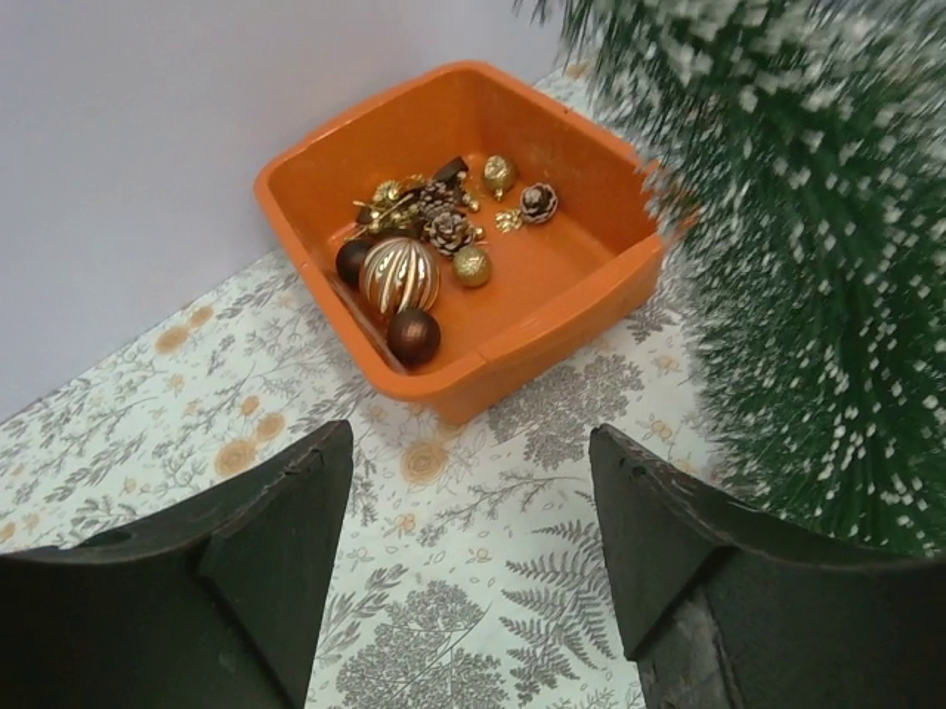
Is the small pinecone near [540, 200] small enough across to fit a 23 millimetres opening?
Nope.
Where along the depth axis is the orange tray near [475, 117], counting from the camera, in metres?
0.651
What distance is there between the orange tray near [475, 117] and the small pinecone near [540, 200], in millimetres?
157
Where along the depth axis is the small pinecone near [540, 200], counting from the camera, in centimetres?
56.9
